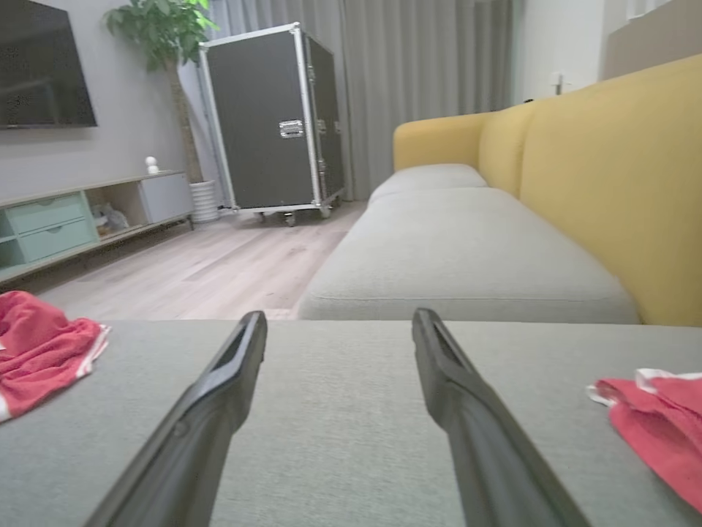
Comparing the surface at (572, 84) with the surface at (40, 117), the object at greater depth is the surface at (40, 117).
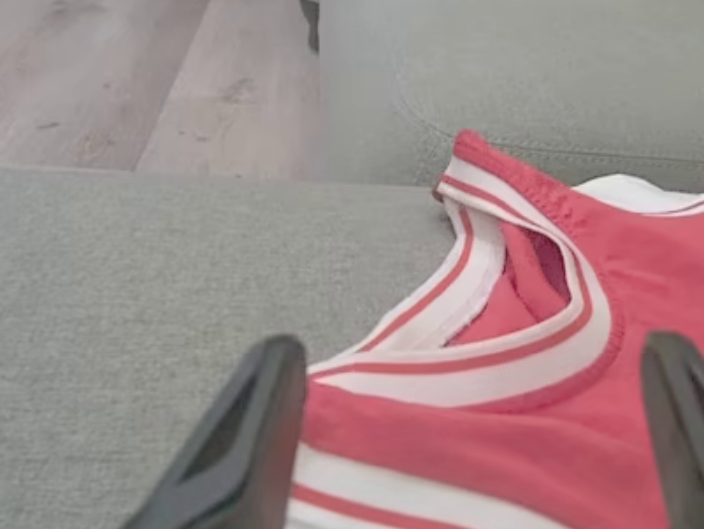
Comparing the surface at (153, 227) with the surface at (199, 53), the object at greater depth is the surface at (199, 53).
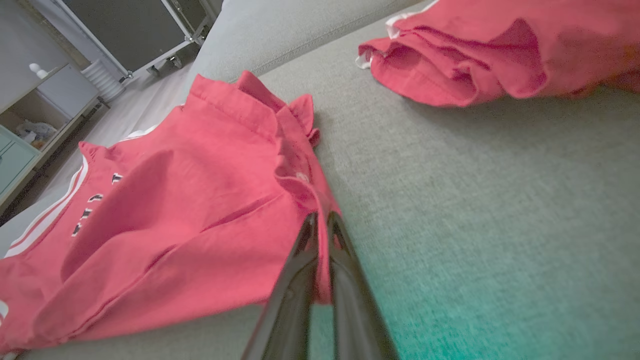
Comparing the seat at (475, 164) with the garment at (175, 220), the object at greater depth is the garment.
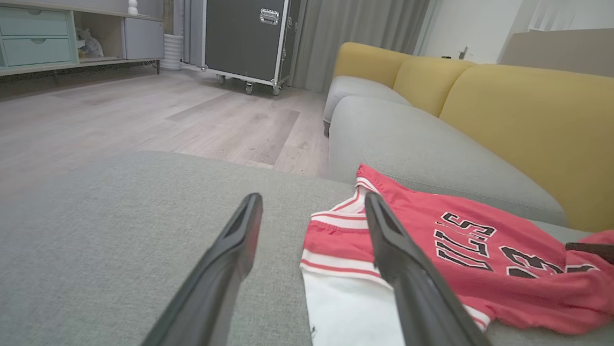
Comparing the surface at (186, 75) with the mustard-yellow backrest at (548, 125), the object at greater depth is the surface at (186, 75).
